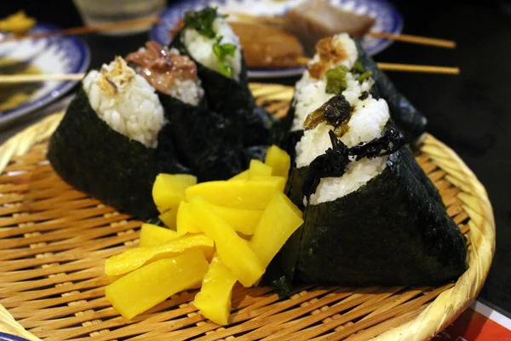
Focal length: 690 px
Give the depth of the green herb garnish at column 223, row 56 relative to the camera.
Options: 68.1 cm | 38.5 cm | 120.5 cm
38.5 cm
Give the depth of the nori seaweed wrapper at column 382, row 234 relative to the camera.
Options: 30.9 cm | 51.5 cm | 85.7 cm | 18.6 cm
30.9 cm
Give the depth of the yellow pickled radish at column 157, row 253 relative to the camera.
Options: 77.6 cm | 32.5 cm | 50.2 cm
32.5 cm
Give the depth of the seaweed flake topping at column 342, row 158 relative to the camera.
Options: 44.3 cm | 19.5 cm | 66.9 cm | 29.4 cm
29.4 cm
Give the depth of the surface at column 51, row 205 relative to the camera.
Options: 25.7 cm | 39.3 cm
39.3 cm
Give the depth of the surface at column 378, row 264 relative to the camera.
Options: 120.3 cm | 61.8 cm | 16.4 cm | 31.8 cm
31.8 cm
